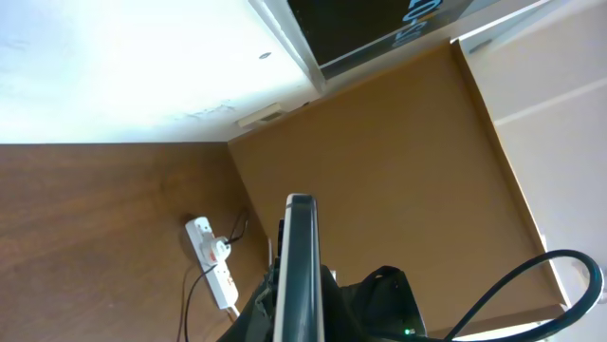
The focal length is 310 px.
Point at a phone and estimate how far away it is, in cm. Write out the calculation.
Location: (299, 261)
Opposite edges: (279, 267), (320, 267)
Span in the image = 320 - 279 = 41 px
Actual span ≈ 1.0 cm
Depth = focal length · actual span / span in the image = 310 · 1.0 / 41 = 7.6 cm
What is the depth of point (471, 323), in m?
0.952
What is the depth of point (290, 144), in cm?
103.1
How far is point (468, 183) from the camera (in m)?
0.936
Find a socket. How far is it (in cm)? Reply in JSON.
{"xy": [213, 271], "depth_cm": 66.3}
